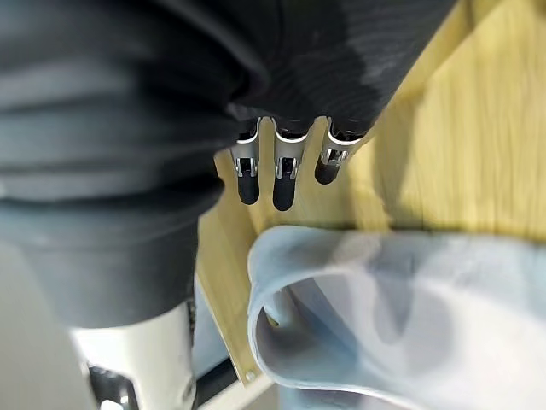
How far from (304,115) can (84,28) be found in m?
0.058

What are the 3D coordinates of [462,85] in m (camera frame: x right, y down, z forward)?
(0.077, -0.051, 0.099)

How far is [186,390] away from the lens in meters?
0.070

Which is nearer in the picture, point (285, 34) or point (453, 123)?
point (285, 34)

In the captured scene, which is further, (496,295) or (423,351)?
(423,351)

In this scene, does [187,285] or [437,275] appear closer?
[187,285]

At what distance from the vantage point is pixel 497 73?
0.295 feet

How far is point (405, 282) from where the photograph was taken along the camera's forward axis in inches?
4.92

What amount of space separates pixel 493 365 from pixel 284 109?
0.471 ft

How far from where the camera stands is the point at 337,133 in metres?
0.111

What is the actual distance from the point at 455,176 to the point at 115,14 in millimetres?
135

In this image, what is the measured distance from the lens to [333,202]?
0.180 m

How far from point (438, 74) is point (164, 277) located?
0.412 feet

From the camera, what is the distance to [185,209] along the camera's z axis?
0.051 metres

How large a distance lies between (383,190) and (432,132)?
40 mm

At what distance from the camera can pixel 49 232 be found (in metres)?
0.043

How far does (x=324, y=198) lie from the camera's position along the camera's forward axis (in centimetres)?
18.5

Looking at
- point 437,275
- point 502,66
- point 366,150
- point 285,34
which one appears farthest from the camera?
point 366,150

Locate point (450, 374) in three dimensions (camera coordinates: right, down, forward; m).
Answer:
(0.094, 0.081, 0.130)

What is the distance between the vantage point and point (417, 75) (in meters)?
0.109

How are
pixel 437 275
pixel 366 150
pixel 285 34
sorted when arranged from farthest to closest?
pixel 366 150
pixel 437 275
pixel 285 34

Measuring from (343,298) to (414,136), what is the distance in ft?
0.344

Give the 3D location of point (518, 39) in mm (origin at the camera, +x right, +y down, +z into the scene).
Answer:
(84, -58, 81)
